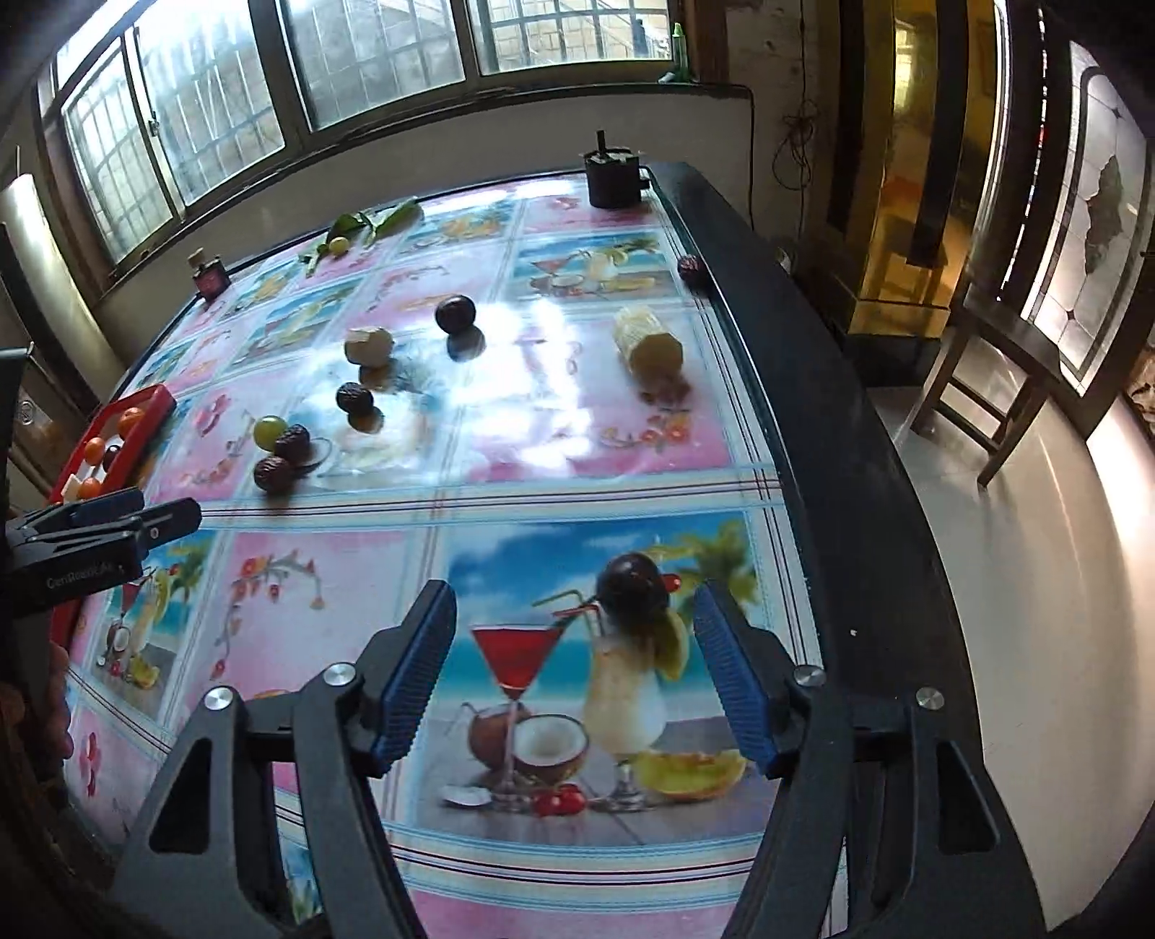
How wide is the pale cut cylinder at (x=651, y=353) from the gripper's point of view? 2.8 centimeters
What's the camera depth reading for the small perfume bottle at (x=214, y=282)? 50.1 centimeters
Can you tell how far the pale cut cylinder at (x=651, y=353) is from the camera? 22.2 centimeters
